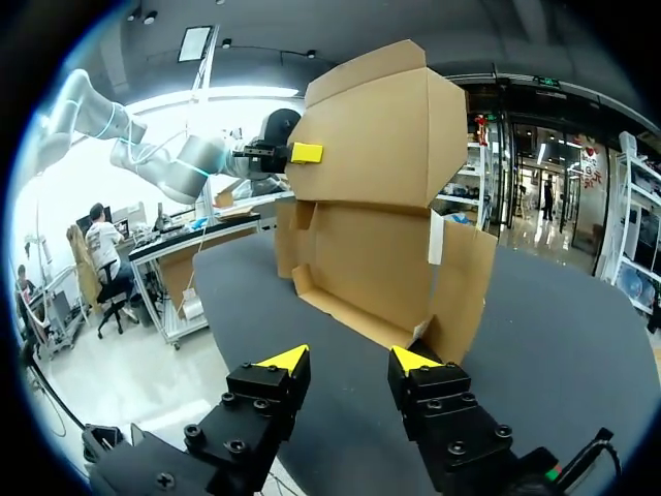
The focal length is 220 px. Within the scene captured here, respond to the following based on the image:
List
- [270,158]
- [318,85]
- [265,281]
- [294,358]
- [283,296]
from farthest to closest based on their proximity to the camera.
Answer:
1. [265,281]
2. [283,296]
3. [270,158]
4. [318,85]
5. [294,358]

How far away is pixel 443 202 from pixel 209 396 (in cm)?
332.4

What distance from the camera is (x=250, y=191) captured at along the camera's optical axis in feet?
8.88

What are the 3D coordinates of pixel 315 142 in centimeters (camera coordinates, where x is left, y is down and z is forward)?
(3.9, -15.6, 24.4)

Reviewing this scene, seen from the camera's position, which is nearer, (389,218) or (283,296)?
(389,218)

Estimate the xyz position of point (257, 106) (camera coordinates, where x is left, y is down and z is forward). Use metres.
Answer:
(1.368, -2.431, 2.494)

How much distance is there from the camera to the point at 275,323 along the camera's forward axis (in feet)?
0.90

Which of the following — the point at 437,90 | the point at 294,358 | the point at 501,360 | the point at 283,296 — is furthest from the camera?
the point at 283,296

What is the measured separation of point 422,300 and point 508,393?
14.2 cm

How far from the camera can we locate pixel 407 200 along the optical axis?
0.17 meters

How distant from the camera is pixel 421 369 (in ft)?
0.27

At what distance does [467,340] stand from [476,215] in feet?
9.27

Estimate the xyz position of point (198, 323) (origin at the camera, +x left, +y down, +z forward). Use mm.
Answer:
(1049, 421, 1247)

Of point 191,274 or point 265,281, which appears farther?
point 191,274

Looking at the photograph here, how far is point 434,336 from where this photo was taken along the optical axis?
0.21m

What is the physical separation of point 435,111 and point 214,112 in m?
3.41

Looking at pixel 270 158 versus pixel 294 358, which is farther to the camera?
pixel 270 158

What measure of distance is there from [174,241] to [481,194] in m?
2.96

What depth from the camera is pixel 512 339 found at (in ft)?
0.67

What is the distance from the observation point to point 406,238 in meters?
0.22

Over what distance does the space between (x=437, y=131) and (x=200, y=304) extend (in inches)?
65.13

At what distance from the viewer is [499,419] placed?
118 millimetres

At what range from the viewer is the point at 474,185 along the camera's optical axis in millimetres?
2368
